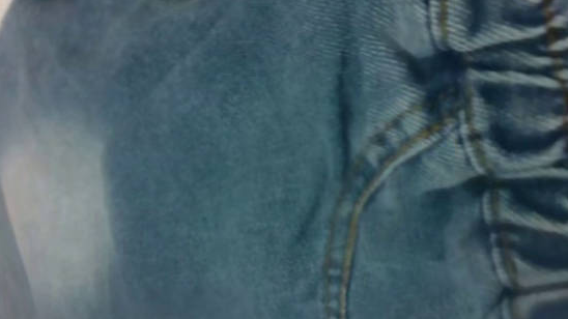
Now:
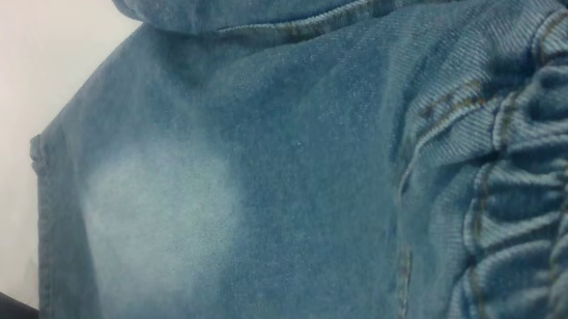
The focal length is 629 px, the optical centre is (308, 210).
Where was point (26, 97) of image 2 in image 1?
out of view
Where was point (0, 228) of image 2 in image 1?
out of view
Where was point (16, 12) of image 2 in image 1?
out of view
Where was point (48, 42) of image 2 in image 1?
out of view
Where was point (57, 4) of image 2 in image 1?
out of view
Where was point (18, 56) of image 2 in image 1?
out of view
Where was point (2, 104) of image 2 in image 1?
out of view
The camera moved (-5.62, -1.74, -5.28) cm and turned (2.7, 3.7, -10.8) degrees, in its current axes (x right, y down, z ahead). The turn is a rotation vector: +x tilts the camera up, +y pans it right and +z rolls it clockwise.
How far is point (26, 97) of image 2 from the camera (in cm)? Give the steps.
Match in image 1: out of view, so can't triangulate
Depth ≈ 53.7 cm
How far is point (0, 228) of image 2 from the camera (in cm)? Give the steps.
Match in image 1: out of view, so can't triangulate
Depth ≈ 57.4 cm
